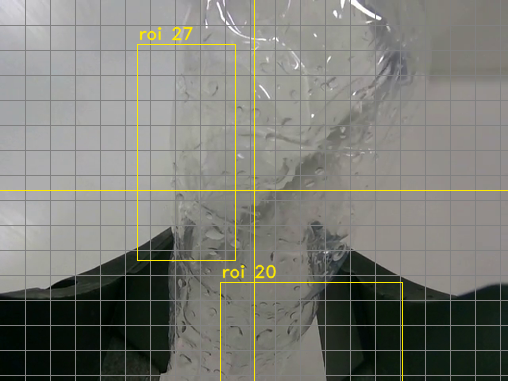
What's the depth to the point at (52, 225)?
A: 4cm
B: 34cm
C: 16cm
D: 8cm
B
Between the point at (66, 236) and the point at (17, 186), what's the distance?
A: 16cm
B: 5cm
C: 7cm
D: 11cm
C
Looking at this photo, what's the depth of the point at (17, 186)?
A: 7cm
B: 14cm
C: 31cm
C
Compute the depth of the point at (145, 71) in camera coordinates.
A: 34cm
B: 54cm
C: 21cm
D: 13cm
A
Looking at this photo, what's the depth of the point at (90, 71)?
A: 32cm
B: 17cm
A
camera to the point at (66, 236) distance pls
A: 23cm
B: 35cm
B
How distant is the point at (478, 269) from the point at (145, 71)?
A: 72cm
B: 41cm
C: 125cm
B
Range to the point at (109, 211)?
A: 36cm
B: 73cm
A
